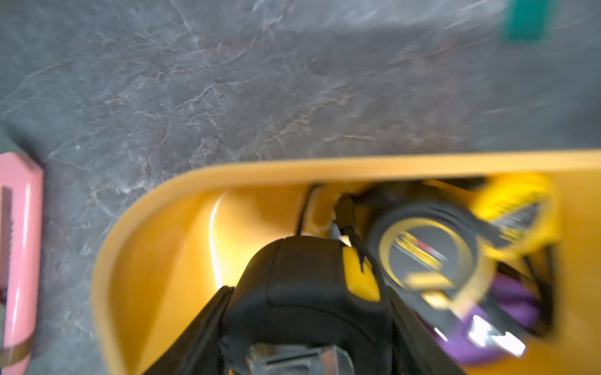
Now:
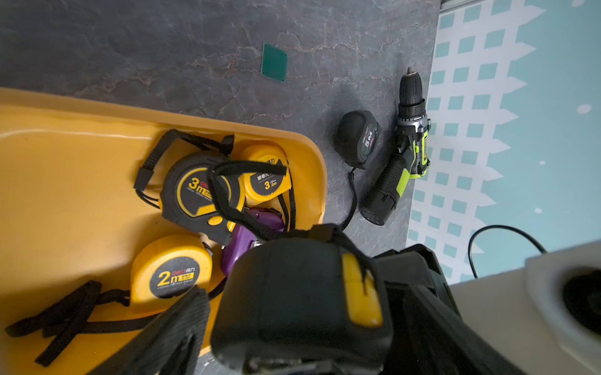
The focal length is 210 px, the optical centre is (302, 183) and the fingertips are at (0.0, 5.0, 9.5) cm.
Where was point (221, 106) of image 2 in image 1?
[431, 112]
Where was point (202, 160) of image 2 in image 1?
[418, 209]
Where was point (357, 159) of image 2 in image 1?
out of view
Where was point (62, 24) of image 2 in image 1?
[269, 60]
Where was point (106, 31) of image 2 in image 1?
[306, 51]
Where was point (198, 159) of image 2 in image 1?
[413, 208]
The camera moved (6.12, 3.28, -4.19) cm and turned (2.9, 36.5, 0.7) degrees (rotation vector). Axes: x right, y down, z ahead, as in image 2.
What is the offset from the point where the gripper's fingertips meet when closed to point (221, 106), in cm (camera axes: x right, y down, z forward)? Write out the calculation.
Same point in image 1: (431, 112)
Lens distortion: small
Without the rotation = (431, 112) rotated by (-2.9, -36.5, -0.7) degrees = (283, 133)
Parallax in x = 283 - 221 = 62 px
Pixels from centre = 283 - 302 = -19 px
Depth = (focal length · move right - pixels from centre · move ahead) / parallax = (210 · 6.12 - (-19) · (-4.19)) / 62 = (1285.2 - 79.61) / 62 = 1205.59 / 62 = 19.4 cm
Right of the camera ≈ -7.5 cm
Down from the camera ≈ -6.7 cm
From the fingertips = (right, down, depth) - fingertips = (-7.5, -6.7, 19.4) - (0.0, 5.0, 9.5) = (-7.5, -11.7, 9.9) cm
Would the fingertips close on that exact spot? no
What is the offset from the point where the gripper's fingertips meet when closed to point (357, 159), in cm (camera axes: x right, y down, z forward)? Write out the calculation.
Same point in image 1: out of view, so can't triangulate
Estimated depth ≈ 28.8 cm
Right of the camera ≈ 7.6 cm
Down from the camera ≈ -3.1 cm
From the fingertips = (right, down, depth) - fingertips = (7.6, -3.1, 28.8) - (0.0, 5.0, 9.5) = (7.6, -8.1, 19.3) cm
Would the fingertips close on that exact spot? no
